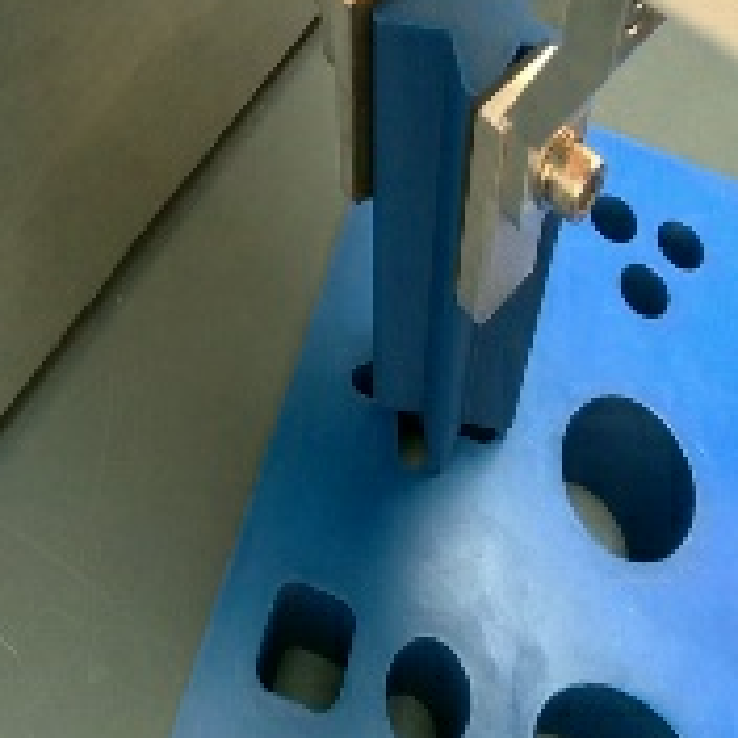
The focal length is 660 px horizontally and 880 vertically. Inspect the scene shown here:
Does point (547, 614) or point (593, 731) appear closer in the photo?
point (547, 614)

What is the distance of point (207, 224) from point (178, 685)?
5.80 inches

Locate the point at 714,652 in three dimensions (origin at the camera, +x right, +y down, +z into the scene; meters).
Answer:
(0.097, 0.060, 0.182)

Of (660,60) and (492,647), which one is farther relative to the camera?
(660,60)

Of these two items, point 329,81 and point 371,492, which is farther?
point 329,81

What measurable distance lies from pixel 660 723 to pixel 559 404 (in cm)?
7.5

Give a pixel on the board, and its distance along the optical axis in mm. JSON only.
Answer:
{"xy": [496, 631], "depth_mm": 179}

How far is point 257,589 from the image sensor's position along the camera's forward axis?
178 mm

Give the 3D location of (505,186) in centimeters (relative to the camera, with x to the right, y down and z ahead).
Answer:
(2.4, -2.5, 11.7)

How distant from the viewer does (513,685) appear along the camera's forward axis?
6.81 inches

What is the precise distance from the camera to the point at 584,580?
0.19 metres

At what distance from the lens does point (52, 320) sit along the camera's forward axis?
0.25 metres

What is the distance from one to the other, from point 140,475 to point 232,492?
0.03m

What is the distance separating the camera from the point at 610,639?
180mm

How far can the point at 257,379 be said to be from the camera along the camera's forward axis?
262 millimetres

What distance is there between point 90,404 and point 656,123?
0.30 metres

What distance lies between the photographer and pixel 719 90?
14.48 inches

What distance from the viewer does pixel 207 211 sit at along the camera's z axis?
0.29 meters
